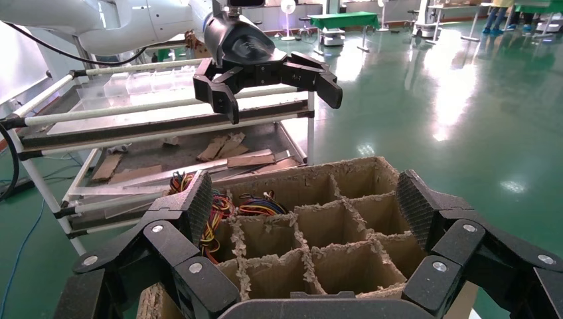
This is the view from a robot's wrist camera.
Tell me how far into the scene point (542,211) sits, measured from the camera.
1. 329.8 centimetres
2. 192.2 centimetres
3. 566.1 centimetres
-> 2.
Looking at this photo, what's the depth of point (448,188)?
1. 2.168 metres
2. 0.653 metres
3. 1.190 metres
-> 1.
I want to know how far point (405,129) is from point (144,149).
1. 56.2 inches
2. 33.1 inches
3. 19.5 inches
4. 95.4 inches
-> 4.
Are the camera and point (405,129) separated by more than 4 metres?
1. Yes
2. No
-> 2.
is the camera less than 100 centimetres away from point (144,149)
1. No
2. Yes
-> 1.
